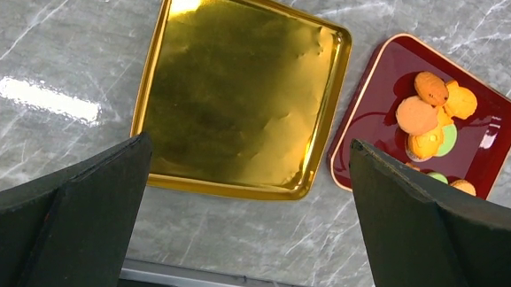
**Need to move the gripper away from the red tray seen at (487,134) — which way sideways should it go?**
left

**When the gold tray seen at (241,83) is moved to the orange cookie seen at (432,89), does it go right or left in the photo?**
right

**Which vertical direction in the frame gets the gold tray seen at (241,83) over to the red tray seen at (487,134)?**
down

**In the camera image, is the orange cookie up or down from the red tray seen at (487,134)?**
up

